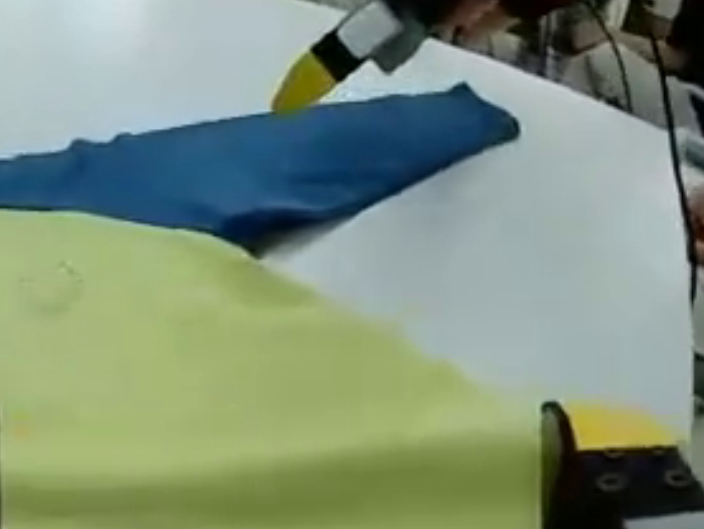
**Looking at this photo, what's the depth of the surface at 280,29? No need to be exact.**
The surface at 280,29 sits about 543 mm away.

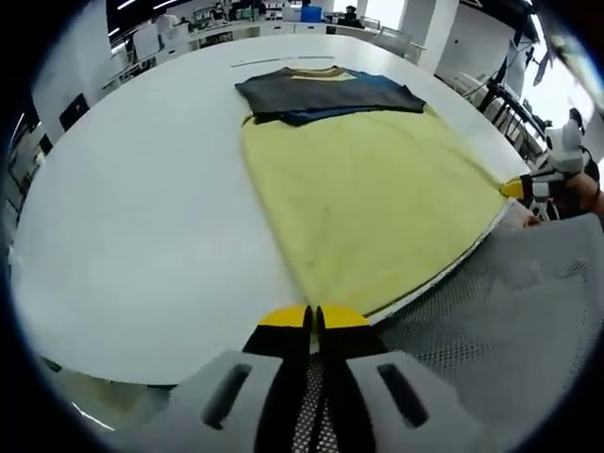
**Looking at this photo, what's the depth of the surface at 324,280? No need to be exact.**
The surface at 324,280 sits about 132 mm away.

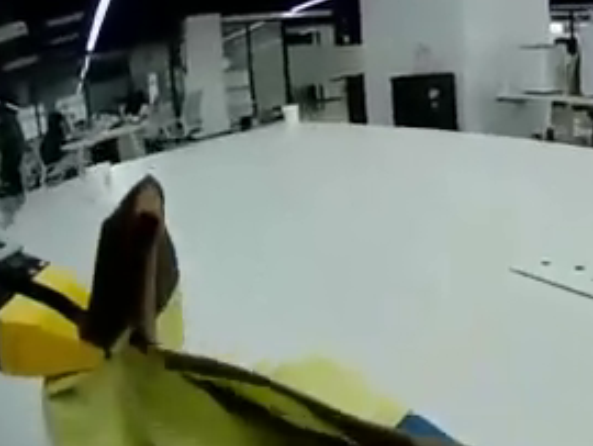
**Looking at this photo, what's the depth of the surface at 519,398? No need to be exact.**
The surface at 519,398 sits about 249 mm away.

